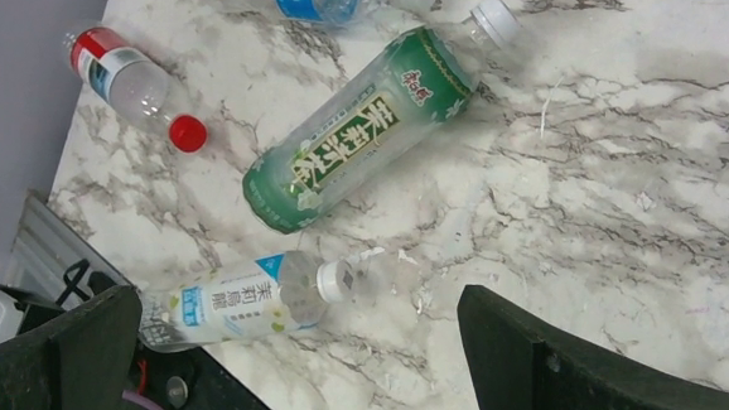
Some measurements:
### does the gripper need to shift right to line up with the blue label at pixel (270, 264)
No

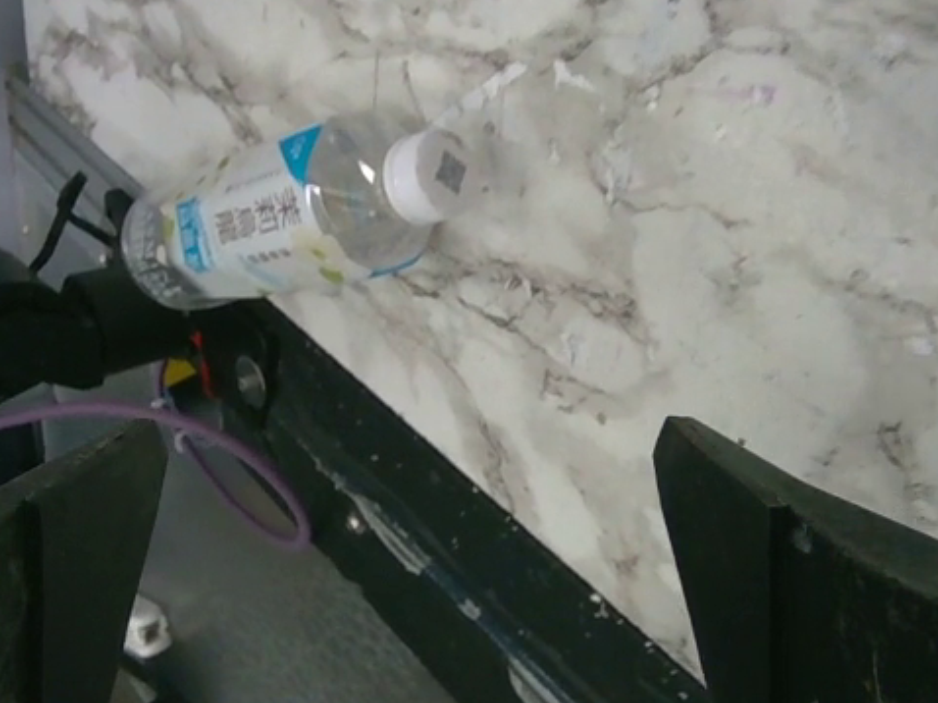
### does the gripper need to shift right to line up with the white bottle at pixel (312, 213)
No

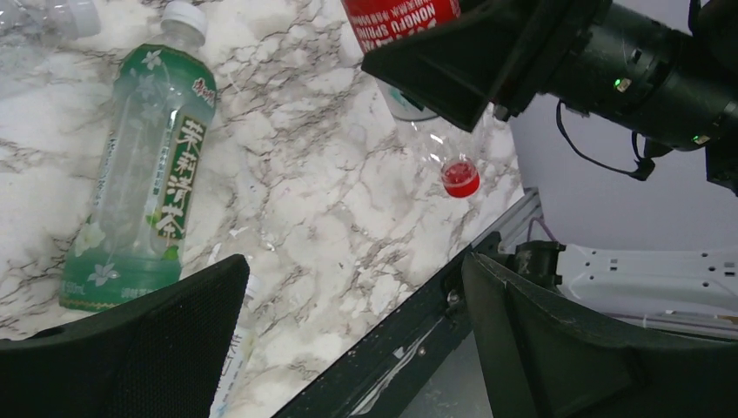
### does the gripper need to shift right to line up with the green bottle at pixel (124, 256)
No

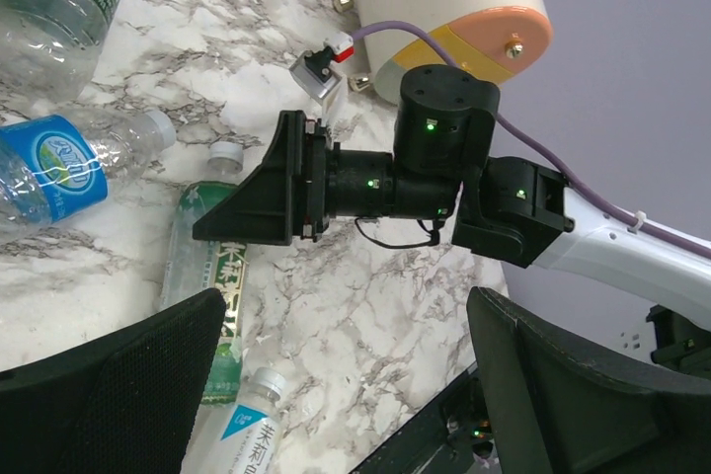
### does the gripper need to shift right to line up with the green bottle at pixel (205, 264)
No

